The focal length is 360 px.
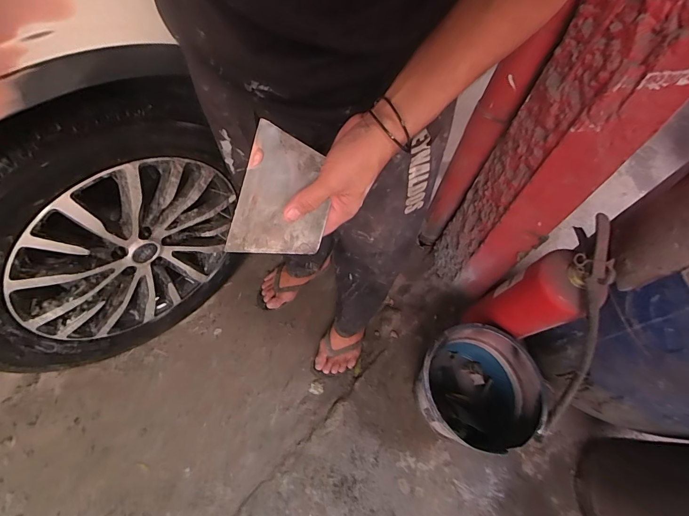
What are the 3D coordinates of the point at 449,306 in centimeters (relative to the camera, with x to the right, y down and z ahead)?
(29.4, 13.5, 99.7)

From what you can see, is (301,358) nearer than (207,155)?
No

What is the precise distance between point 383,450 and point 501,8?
831 mm

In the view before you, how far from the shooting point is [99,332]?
2.633 ft

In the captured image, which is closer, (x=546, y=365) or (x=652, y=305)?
(x=652, y=305)

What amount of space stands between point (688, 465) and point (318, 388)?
0.705 m

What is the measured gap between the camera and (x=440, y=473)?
77.7cm

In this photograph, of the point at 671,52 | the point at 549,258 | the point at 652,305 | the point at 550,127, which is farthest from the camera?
the point at 549,258

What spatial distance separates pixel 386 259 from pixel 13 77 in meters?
0.563

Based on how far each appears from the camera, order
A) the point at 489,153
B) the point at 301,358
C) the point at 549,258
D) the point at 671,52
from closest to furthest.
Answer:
1. the point at 671,52
2. the point at 549,258
3. the point at 489,153
4. the point at 301,358

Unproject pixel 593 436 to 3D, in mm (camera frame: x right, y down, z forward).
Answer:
(534, 383, 762)

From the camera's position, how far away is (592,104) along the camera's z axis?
1.592 ft

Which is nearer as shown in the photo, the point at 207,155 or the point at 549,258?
the point at 549,258

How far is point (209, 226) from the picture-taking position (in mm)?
889

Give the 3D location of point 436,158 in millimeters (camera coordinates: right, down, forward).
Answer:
(131, -141, 505)

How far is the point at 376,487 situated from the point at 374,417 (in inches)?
5.50

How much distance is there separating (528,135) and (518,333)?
1.256 ft

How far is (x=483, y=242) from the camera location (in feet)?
2.674

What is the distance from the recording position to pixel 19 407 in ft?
2.904

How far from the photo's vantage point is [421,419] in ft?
2.726

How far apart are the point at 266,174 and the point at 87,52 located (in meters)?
0.280

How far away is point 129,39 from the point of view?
0.443 meters

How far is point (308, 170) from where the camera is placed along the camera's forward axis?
383 mm
